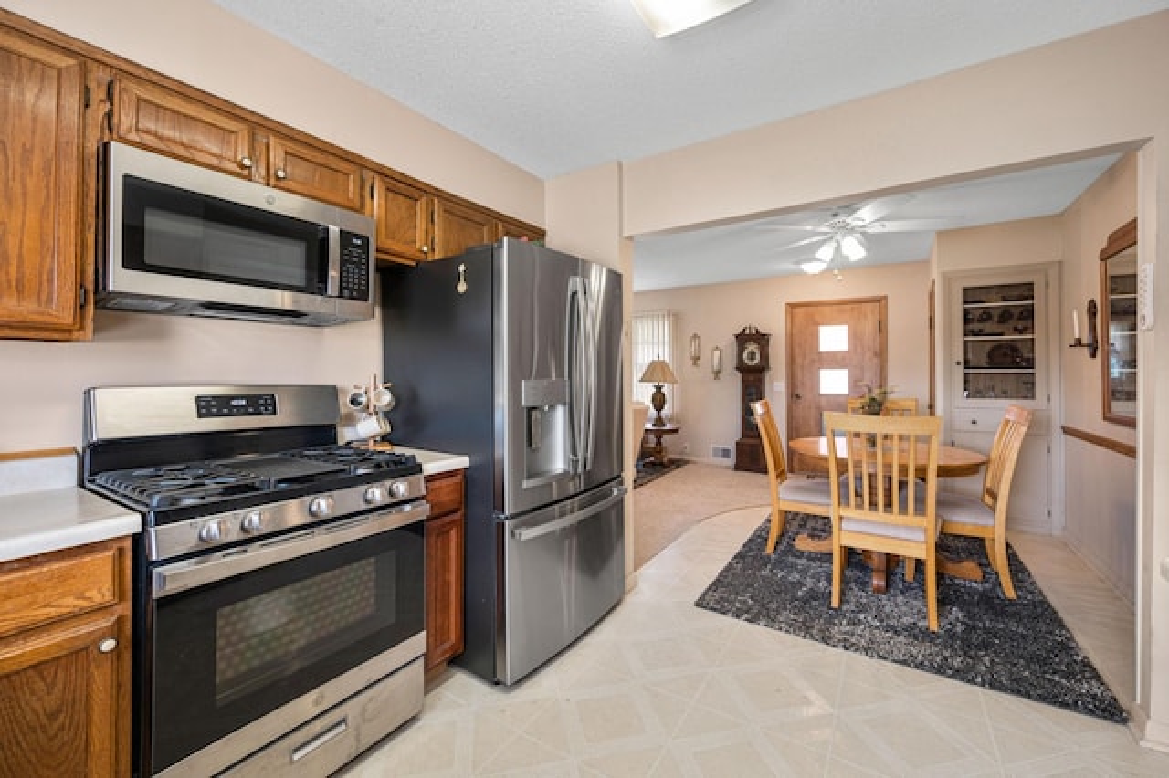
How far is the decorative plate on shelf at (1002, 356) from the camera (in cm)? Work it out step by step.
Edge pixels: (986, 355), (1022, 355)
Physical size ≈ 27.6 cm
Apparent size = 1022 - 986 = 36 px
Focal length ≈ 500 px
Distance from the camera = focal length · physical size / apparent size = 500 · 27.6 / 36 = 383.3 cm
